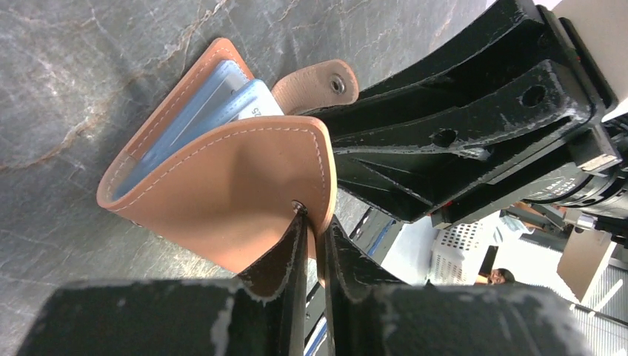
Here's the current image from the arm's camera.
Question: How far off is the spot at pixel column 565, row 53 from whoever took this picture?
[A] 0.116 meters
[B] 0.041 meters
[C] 0.082 meters
[D] 0.058 meters
Answer: [A] 0.116 meters

Question: Please report the distance between the lens and the spot at pixel column 95, row 19.
[A] 0.193 meters
[B] 0.092 meters
Answer: [B] 0.092 meters

Question: camera to the holder at column 222, row 193 distance pls
[A] 0.118 meters
[B] 0.077 meters
[C] 0.033 meters
[D] 0.050 meters
Answer: [A] 0.118 meters

Question: Camera distance of the spot at pixel column 255, row 193?
[A] 0.220 meters
[B] 0.397 meters
[C] 0.717 meters
[D] 0.122 meters
Answer: [D] 0.122 meters

Question: I'd like to know the distance between the spot at pixel column 284, row 199 and the holder at column 222, row 193.
[A] 0.071 meters
[B] 0.049 meters
[C] 0.023 meters
[D] 0.034 meters
Answer: [C] 0.023 meters

Question: Which of the spot at pixel column 523, row 38 and the spot at pixel column 118, row 197 is at the front, depth-wise?
[A] the spot at pixel column 523, row 38
[B] the spot at pixel column 118, row 197
Answer: [B] the spot at pixel column 118, row 197

